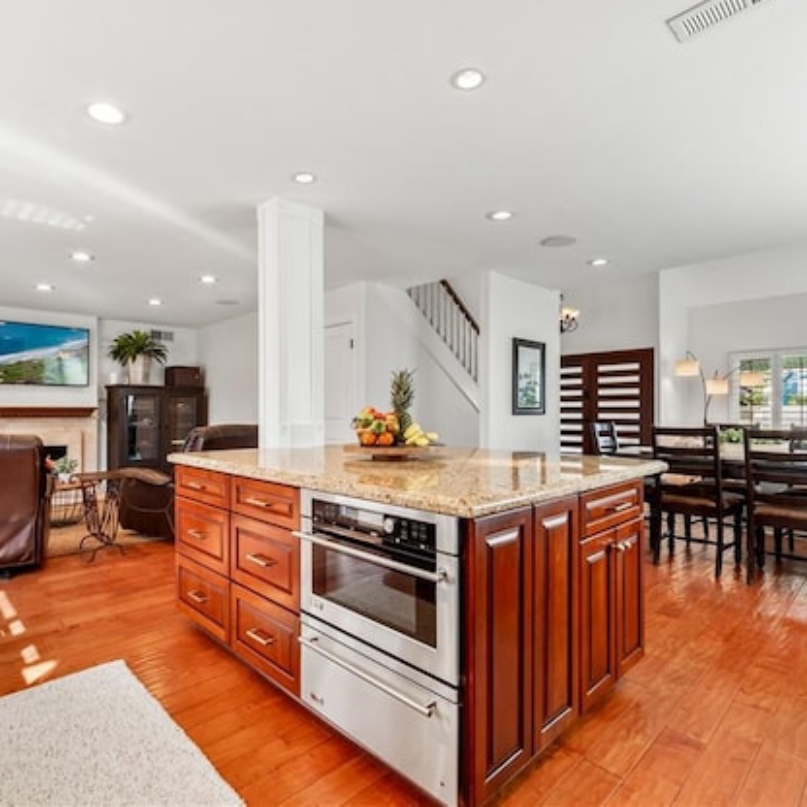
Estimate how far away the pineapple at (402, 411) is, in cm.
273.7
